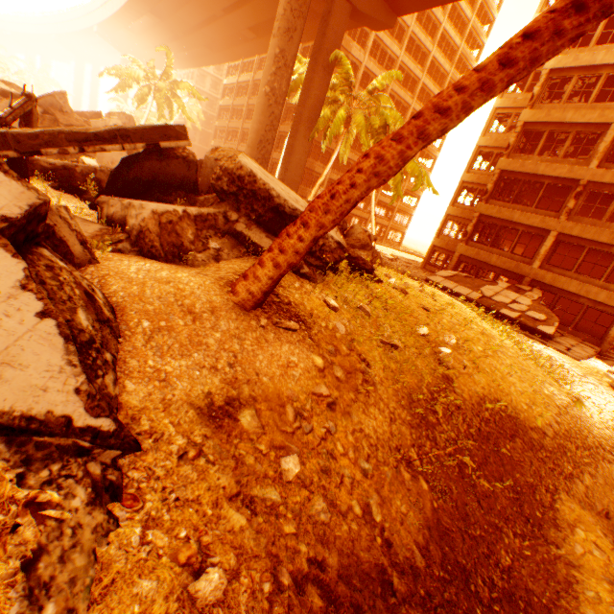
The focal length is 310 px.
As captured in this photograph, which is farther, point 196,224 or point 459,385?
point 459,385

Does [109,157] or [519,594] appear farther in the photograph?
[109,157]

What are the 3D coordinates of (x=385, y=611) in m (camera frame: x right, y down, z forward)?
(0.76, 2.96, 2.99)

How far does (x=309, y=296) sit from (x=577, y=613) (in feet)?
21.8

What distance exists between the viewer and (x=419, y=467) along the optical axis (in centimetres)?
450

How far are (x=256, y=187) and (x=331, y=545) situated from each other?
18.9 ft

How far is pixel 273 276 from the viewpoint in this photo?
4062 mm

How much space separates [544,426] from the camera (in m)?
7.74

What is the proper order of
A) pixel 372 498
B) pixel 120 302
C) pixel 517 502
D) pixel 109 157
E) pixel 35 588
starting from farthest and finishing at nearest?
pixel 109 157
pixel 517 502
pixel 372 498
pixel 120 302
pixel 35 588

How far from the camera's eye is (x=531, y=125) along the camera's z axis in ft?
64.9

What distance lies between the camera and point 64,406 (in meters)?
2.06

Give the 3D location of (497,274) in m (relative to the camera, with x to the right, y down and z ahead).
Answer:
(13.02, -2.20, 20.98)

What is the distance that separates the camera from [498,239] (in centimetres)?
2539

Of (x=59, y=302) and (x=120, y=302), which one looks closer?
(x=59, y=302)

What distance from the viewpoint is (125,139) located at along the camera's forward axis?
5062mm

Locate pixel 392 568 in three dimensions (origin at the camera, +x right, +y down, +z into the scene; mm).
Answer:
(937, 2854, 3352)

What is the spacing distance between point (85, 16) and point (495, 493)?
7186cm

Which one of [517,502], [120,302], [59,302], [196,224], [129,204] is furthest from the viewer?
[517,502]

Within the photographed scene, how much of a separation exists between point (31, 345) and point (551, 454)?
9.85 m

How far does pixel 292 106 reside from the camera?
114ft

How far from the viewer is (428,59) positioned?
38.5 m

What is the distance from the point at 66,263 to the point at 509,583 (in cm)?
774

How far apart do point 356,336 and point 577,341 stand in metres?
18.0
